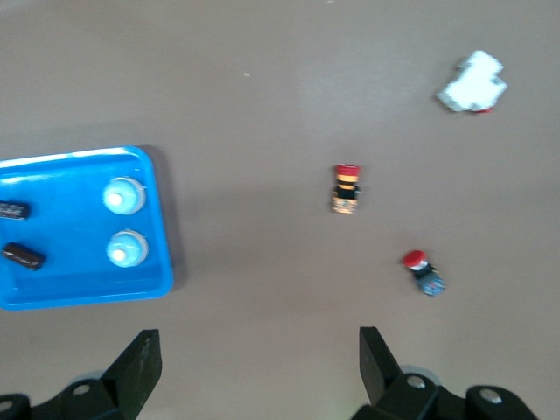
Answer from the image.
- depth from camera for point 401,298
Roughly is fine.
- About 61 cm
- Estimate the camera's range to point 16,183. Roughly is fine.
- About 58 cm
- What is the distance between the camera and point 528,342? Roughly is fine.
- About 62 cm
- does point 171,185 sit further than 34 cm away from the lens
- Yes
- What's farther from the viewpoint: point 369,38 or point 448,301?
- Point 448,301
